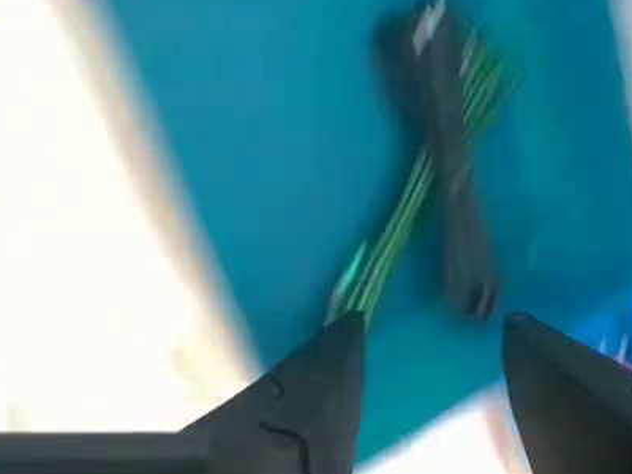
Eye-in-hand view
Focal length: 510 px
[request] From this vantage point, how far off is point <191, 400>? Measure in centimeters. No need to be exact.
[reply] 23 cm
[request] Length of the straight line joining point <553, 18> and point <628, 413>? Measure in centimeters. No need to be exact.
[reply] 22 cm
[request] Where along the depth axis is point <335, 128>, counting from the camera? Measure in centimeters. No need to be exact.
[reply] 24 cm
[request] Estimate the camera's range to point <223, 89>. Measure in centimeters. No need to be exact.
[reply] 22 cm
